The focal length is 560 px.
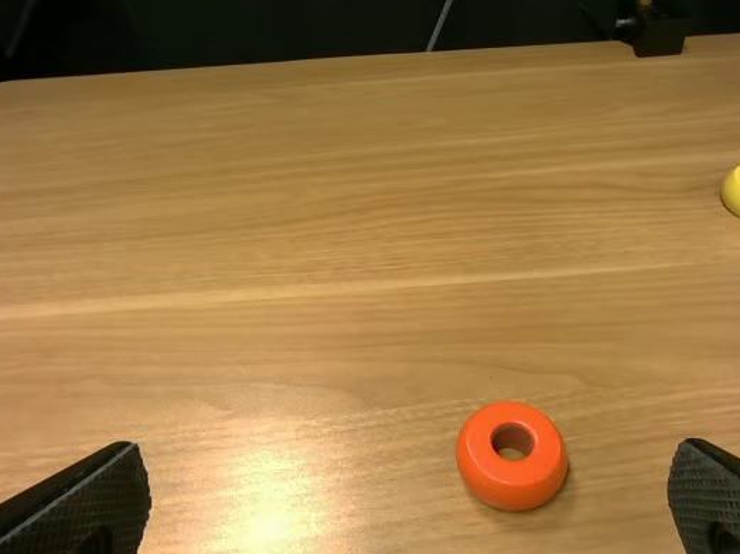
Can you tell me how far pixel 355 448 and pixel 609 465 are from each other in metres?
0.11

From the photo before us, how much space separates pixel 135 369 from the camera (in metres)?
0.28

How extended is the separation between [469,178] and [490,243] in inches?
2.90

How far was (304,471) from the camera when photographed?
0.762 feet

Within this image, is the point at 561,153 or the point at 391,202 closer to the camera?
the point at 391,202

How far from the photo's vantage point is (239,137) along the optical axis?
0.46 metres

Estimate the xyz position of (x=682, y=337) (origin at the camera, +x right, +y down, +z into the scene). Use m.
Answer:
(0.156, 0.030, 0.266)

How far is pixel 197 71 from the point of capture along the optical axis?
0.58 m

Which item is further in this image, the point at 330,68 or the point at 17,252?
the point at 330,68

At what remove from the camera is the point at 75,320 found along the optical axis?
314 millimetres

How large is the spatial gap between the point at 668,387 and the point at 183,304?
9.99 inches

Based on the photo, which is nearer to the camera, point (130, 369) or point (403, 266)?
point (130, 369)

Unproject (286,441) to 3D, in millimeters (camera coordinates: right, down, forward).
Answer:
(-36, 72, 244)

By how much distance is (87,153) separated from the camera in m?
0.46

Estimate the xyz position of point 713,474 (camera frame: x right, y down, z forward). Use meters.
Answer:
(0.045, 0.026, 0.069)

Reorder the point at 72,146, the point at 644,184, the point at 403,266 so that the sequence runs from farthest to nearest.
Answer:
the point at 72,146 > the point at 644,184 > the point at 403,266

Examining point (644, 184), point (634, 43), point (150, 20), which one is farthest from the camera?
point (150, 20)

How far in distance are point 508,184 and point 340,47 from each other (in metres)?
0.36

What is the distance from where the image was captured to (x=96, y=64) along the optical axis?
2.125 ft

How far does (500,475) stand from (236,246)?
219 millimetres

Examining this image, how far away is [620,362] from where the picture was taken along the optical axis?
0.847ft

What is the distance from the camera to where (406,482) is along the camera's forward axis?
0.734 ft

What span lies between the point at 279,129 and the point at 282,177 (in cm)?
7.9
